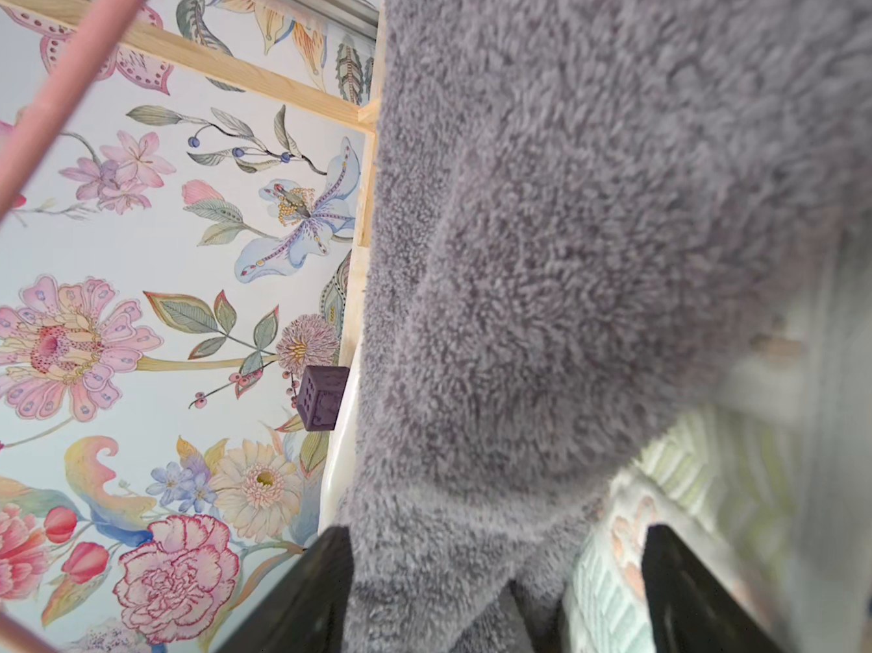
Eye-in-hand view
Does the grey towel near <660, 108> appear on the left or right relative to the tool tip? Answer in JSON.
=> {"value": "right"}
